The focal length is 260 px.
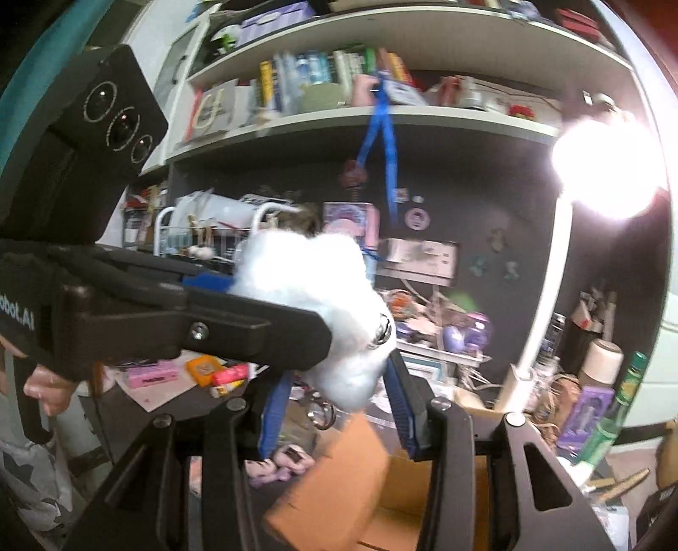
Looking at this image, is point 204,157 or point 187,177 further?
point 187,177

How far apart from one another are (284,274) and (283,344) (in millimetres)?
24

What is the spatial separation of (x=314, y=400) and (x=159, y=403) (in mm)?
299

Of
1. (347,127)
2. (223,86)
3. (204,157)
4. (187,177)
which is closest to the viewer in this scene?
(347,127)

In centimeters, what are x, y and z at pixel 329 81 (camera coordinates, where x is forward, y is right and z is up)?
(42.5, -1.9, 43.4)

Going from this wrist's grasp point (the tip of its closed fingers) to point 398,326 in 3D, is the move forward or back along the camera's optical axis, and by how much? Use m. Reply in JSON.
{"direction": "forward", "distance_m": 0.319}

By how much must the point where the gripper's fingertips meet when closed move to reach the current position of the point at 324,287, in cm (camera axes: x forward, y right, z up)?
(-4.7, -0.5, 3.6)

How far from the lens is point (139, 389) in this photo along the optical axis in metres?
0.377

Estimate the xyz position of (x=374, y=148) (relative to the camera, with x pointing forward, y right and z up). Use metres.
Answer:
(0.466, 0.072, 0.276)

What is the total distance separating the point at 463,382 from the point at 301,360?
1.728 feet

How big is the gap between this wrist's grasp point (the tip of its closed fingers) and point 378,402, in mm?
302

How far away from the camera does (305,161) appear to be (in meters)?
0.593

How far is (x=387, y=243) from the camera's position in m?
0.592

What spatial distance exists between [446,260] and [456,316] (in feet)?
0.516

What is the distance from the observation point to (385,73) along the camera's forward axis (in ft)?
1.141

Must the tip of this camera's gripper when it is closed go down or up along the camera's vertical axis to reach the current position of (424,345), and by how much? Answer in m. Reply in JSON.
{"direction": "down", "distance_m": 0.063}

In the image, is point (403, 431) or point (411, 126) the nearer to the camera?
point (403, 431)

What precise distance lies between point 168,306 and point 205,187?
78.6cm

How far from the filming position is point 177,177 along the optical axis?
0.585m

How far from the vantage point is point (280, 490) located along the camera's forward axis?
0.261 metres

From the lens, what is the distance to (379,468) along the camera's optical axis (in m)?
0.208

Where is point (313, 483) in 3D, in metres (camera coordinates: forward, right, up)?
(0.138, -0.016, -0.133)

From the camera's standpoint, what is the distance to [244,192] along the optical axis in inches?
27.28

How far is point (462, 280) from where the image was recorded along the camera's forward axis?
0.536m

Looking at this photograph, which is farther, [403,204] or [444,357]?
[403,204]

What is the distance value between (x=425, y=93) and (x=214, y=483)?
2.149 feet

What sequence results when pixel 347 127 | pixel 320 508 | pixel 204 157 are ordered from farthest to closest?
pixel 204 157
pixel 347 127
pixel 320 508
